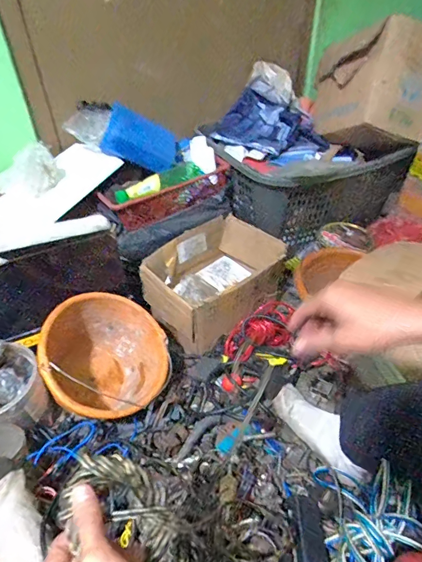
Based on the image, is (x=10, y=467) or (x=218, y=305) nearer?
(x=10, y=467)

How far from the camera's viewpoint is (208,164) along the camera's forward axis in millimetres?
1000

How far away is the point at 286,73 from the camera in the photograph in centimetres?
115.2

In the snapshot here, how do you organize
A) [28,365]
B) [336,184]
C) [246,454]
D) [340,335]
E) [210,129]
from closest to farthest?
1. [340,335]
2. [246,454]
3. [28,365]
4. [336,184]
5. [210,129]

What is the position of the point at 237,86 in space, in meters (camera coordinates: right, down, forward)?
(0.077, -0.578, 1.151)

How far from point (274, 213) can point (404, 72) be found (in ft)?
1.580

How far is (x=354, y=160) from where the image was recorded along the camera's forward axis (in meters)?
1.011

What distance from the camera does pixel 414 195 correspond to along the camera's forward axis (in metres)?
1.007

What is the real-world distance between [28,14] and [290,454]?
1064 mm

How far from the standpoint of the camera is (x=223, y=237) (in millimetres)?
1030

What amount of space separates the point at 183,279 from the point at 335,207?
0.466 m

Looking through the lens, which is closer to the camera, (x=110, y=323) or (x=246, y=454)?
(x=246, y=454)

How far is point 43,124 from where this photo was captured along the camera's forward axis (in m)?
0.967

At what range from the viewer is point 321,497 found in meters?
0.683

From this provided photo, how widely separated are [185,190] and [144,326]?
0.360 m

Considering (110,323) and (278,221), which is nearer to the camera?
(110,323)

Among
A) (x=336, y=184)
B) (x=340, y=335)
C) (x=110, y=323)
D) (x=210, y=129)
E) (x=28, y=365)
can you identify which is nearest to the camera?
(x=340, y=335)

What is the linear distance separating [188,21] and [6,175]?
2.026 feet

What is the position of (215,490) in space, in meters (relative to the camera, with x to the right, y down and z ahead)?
(0.007, 0.336, 0.623)

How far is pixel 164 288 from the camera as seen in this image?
83.2 cm

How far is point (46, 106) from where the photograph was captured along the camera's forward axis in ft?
3.141

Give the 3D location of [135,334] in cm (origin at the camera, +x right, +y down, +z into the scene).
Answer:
(-16.9, 11.9, 86.7)

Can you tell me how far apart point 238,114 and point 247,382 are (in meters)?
0.793
